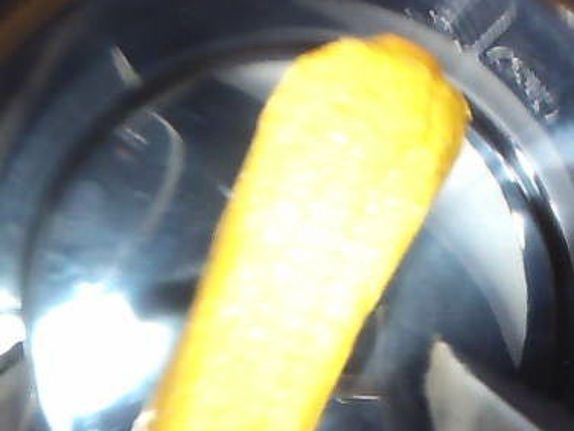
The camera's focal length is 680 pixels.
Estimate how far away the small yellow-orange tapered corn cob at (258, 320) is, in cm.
12.4
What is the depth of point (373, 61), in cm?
12.3
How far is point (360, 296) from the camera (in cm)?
12.3
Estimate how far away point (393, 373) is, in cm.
17.5
